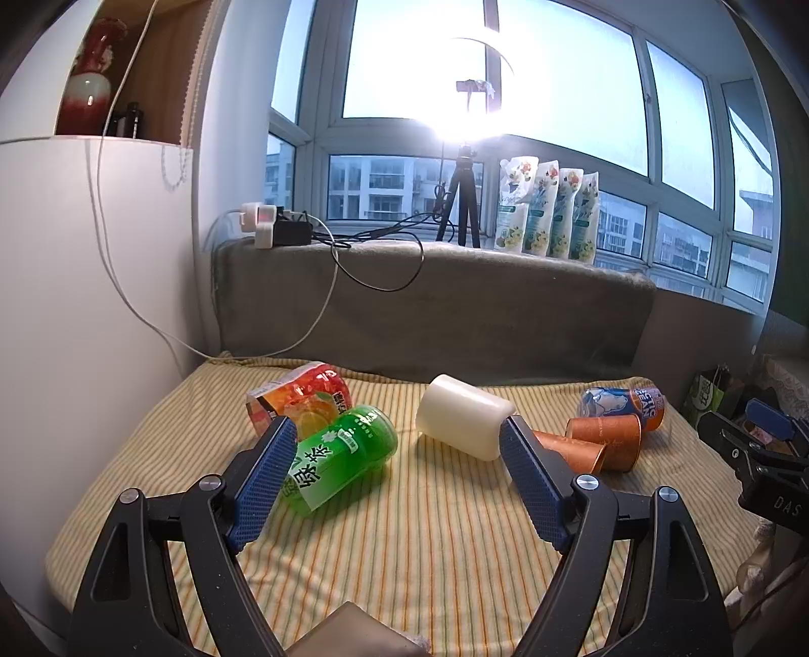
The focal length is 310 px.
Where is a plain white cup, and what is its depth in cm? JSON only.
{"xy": [456, 414], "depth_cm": 31.2}
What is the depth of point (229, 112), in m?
0.451
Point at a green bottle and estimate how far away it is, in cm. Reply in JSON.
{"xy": [360, 438], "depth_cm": 26.9}
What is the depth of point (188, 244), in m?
0.454
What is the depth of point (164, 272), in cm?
39.7
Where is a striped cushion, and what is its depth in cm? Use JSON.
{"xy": [431, 542], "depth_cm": 22.0}
